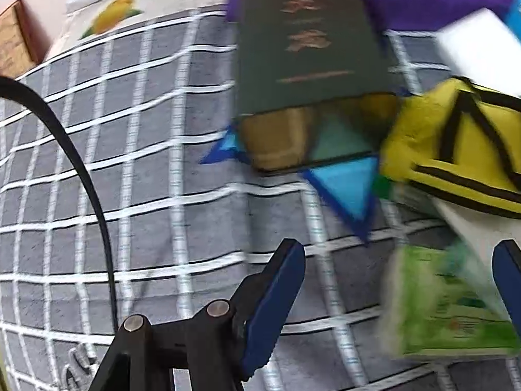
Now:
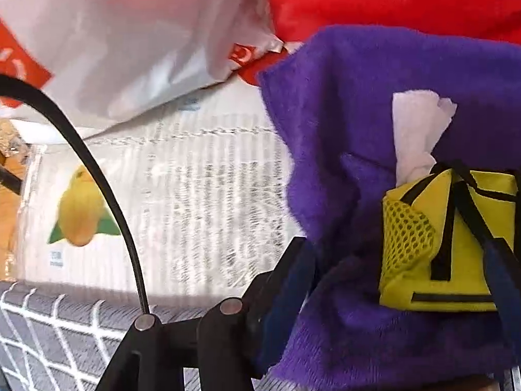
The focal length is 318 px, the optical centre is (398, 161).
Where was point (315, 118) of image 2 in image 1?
out of view
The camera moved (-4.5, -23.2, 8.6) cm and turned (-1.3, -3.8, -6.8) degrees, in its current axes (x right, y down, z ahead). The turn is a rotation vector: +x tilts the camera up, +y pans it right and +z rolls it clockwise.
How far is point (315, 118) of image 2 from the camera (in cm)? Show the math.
In image 1: out of view, so can't triangulate
Depth ≈ 16.7 cm
